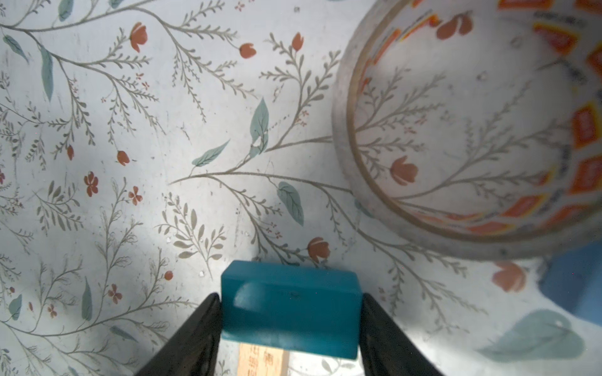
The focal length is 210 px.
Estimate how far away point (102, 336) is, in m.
0.169
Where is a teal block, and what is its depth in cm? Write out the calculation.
Location: (293, 308)
Endpoints: (222, 301), (359, 316)
Size in pixels = √((359 - 222)² + (316 - 301)²) = 138 px
Actual size ≈ 5.7 cm
Distance = focal length × actual size / size in pixels = 210 × 5.7 / 138 = 8.7 cm
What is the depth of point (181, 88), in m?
0.128
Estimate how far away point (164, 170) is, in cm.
13.7
